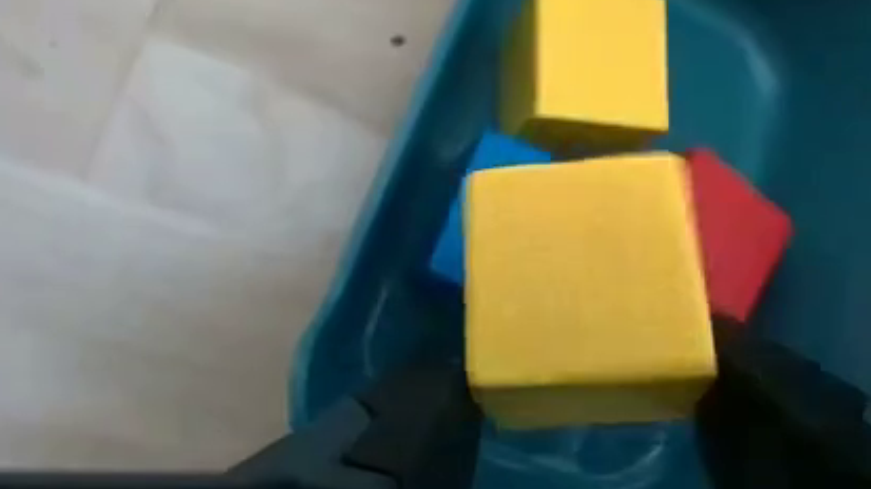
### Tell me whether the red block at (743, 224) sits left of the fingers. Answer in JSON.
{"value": false}

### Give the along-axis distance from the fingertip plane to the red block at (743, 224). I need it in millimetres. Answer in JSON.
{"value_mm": 39}

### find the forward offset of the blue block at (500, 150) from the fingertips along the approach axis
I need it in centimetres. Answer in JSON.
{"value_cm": 3.1}

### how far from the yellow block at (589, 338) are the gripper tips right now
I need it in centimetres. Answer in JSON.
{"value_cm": 2.4}

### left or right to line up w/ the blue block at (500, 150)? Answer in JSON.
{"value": "left"}

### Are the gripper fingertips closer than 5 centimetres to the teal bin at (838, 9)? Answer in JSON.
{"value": false}

